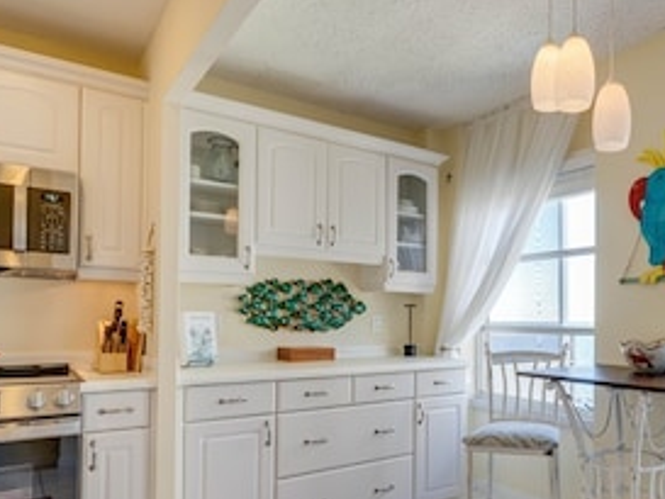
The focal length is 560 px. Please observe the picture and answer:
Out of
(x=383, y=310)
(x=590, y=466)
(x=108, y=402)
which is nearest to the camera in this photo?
(x=590, y=466)

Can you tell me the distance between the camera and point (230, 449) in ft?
8.75

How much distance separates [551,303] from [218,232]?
193cm

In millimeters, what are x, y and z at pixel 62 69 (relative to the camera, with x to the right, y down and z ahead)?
(-1089, -746, 2887)

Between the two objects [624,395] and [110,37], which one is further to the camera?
[110,37]

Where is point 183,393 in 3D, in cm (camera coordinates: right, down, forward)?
(-61, 65, 262)

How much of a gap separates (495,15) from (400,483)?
2421 mm

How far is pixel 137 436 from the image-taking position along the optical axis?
2.48 m

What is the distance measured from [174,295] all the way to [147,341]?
14.8 inches

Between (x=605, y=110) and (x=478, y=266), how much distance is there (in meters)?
1.70

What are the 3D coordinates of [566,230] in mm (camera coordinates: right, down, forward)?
(1418, -123, 3150)

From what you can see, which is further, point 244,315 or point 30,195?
point 244,315

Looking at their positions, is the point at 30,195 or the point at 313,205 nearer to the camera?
the point at 30,195

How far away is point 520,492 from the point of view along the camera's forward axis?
314 centimetres

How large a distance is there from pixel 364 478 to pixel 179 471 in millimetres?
922

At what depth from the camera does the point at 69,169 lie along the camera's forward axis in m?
2.87

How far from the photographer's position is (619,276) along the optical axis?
2496mm

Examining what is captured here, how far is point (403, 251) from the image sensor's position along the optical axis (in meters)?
3.60

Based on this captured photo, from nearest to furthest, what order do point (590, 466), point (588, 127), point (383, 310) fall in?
point (590, 466) → point (588, 127) → point (383, 310)

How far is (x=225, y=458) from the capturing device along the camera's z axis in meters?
2.65

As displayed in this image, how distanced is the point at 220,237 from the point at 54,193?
2.30 feet

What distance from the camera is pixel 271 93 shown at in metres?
3.61

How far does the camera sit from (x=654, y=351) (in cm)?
205
